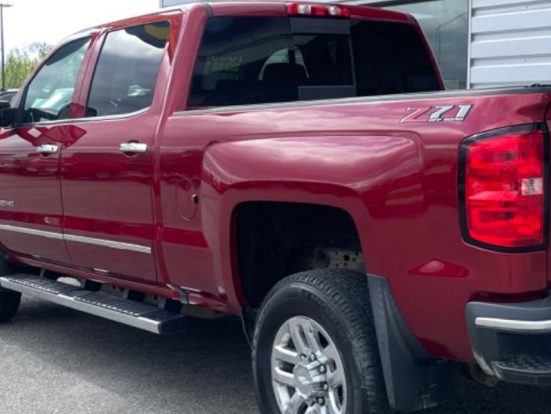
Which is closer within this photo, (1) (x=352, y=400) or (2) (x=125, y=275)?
(1) (x=352, y=400)

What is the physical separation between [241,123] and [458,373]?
1.42 m

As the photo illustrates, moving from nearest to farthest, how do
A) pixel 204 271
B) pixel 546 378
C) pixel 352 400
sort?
pixel 546 378, pixel 352 400, pixel 204 271

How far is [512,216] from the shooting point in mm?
3142

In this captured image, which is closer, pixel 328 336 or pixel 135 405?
pixel 328 336

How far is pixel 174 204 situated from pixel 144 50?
39.1 inches

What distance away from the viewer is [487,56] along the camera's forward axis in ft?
28.3

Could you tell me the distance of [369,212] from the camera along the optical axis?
11.8 ft

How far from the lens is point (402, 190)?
3.45 metres

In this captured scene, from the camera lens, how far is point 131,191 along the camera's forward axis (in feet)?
16.5

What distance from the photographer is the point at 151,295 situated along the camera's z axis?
5.36 metres

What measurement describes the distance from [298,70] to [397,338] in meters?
2.06

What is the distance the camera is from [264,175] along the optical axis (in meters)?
4.08

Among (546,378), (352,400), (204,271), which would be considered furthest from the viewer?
(204,271)

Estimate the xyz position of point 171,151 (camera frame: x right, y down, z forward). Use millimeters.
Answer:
(-489, -263, 4692)

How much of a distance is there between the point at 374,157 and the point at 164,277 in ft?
5.71

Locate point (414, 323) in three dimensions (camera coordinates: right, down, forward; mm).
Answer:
(503, 422, 3509)

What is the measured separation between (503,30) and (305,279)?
5.22m

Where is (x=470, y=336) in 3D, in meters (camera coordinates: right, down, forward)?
(0.65, 0.44, 3.24)

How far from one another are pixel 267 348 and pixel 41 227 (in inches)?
93.0

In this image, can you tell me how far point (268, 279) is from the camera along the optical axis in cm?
454

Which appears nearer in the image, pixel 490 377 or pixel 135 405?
pixel 490 377

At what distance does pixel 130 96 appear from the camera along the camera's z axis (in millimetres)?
5252
